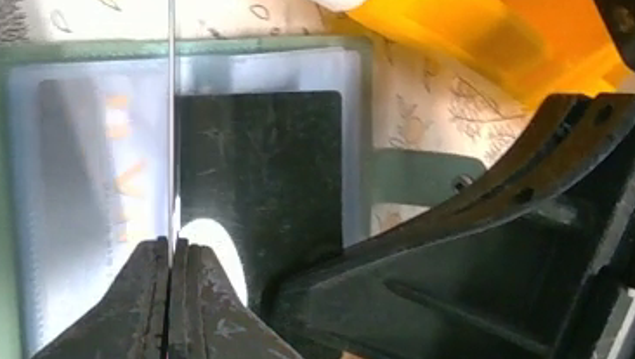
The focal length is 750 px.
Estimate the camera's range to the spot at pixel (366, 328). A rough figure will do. 0.23 metres
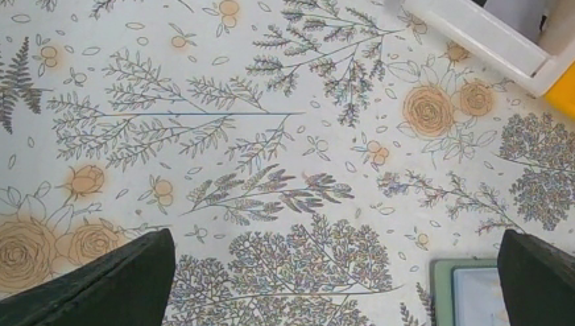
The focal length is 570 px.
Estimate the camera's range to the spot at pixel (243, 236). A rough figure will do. 0.36 metres
